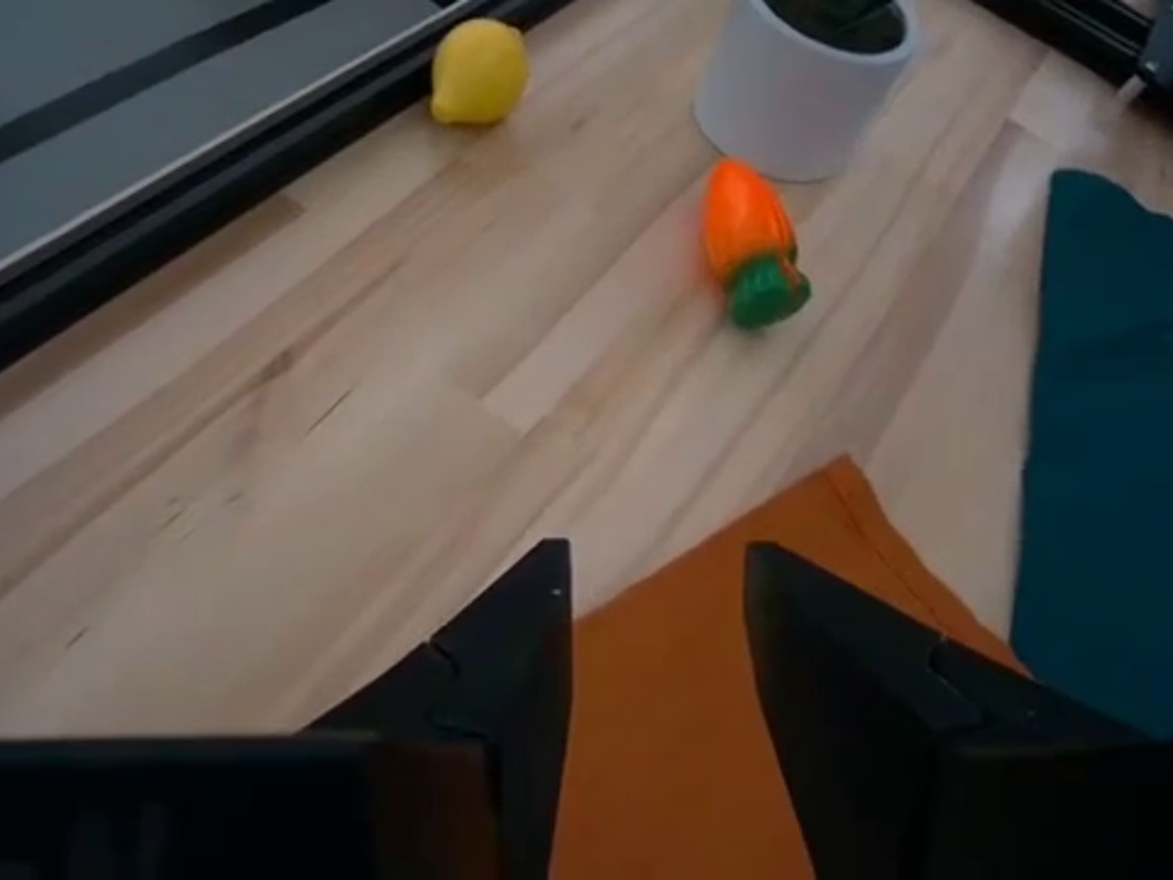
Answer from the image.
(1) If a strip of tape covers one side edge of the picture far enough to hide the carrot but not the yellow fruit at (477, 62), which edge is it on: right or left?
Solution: right
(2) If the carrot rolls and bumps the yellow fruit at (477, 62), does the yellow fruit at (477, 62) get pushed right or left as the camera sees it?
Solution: left
